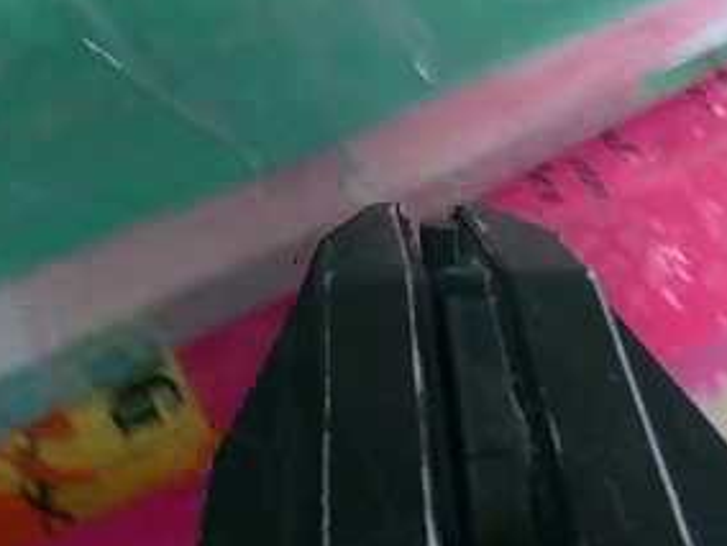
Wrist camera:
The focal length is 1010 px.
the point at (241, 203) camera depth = 9 cm
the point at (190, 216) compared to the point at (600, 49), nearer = the point at (190, 216)
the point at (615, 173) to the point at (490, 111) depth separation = 3 cm
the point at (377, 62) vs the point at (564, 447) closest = the point at (564, 447)
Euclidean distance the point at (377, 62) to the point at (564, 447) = 4 cm
